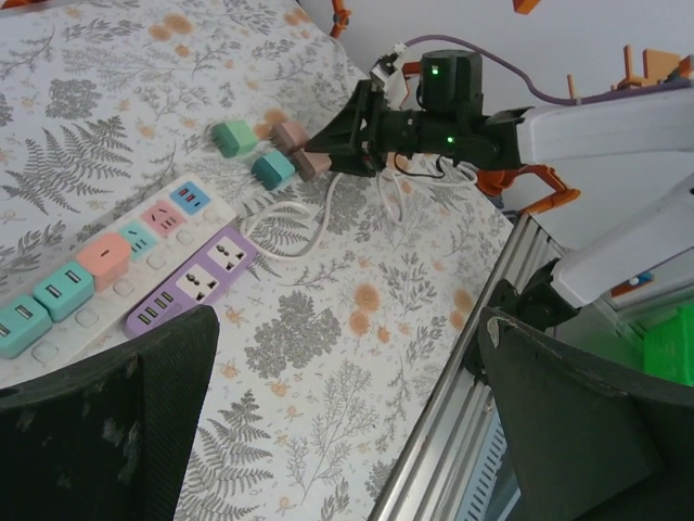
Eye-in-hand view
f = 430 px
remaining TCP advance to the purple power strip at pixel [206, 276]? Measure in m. 0.197
